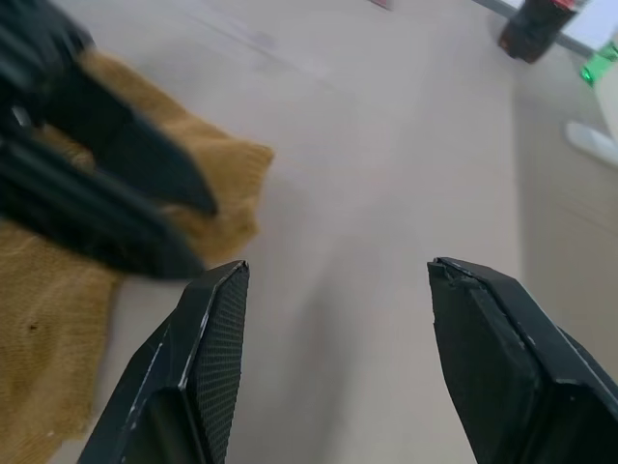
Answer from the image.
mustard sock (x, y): x=59, y=320
